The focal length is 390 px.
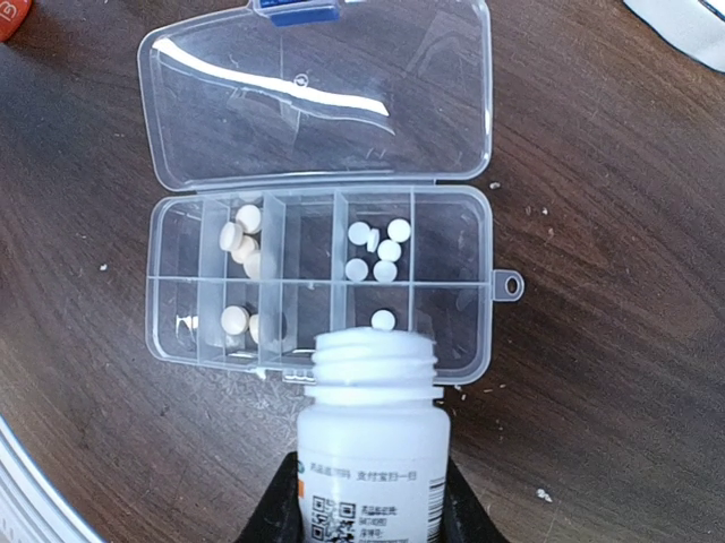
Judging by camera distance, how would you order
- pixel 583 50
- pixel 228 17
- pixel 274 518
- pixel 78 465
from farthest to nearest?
pixel 78 465 → pixel 583 50 → pixel 228 17 → pixel 274 518

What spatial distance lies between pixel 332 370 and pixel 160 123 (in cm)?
12.1

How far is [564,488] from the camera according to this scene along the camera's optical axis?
123mm

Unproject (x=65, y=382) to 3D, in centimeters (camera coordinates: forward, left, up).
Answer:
(16.0, 16.7, -6.3)

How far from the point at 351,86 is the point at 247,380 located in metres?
0.127

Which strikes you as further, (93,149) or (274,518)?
(93,149)

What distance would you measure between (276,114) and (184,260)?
0.071 meters

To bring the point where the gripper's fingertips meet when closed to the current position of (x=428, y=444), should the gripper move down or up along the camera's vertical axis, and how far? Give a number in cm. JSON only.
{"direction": "up", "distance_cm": 2.3}

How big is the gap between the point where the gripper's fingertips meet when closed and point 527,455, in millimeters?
71

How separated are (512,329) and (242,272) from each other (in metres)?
0.102

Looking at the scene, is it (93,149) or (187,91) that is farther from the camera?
(93,149)

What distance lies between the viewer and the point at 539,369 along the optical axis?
12.9 cm

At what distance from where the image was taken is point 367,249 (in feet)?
0.452

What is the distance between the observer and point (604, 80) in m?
0.132

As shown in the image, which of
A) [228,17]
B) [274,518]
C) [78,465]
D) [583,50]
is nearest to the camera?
[274,518]

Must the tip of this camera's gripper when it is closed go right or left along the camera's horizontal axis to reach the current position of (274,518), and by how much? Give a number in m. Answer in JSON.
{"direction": "left", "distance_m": 0.020}

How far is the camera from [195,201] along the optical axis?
5.51 inches

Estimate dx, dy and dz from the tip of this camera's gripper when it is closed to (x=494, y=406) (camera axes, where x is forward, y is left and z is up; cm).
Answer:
(3.8, -4.5, 0.4)

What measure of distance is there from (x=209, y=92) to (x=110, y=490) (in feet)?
0.672

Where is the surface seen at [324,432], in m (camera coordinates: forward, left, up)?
(0.066, 0.008, -0.030)

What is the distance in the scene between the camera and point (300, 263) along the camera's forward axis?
0.140m

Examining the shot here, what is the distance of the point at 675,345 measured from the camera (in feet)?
0.396

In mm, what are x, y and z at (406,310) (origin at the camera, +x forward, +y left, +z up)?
(136, -14, -15)

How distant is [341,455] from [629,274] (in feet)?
0.419

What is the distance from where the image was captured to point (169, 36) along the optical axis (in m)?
0.110

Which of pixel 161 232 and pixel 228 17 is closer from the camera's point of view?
pixel 228 17

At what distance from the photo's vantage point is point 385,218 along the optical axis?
0.454ft
